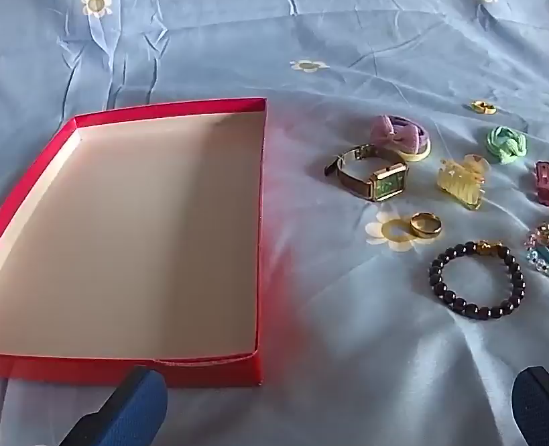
(1) Of the two, the surface at column 79, row 192 and the surface at column 438, row 2, which is closest to the camera?
Solution: the surface at column 79, row 192
(2) What is the depth value of the surface at column 324, row 214? I need it in millimeters.
Solution: around 289mm
(3) Distance to the surface at column 330, row 23 exceeds distance to the surface at column 508, row 193 by how much? I need it in millimeters.
Solution: around 245mm
(4) I'm checking: the surface at column 301, row 4 further than 1000mm from the camera?
Solution: nope
(5) Would the surface at column 234, row 144 be more than 160mm from the camera in this shot?
Solution: yep
(6) How much distance lies between the surface at column 301, row 4 and the surface at column 324, row 214, point to point? I need it in millimeters.
Solution: around 403mm
(7) I need the actual distance from the surface at column 330, row 23 to the surface at column 508, row 193, not the on-screen one. I need it in millimeters.
Solution: around 374mm
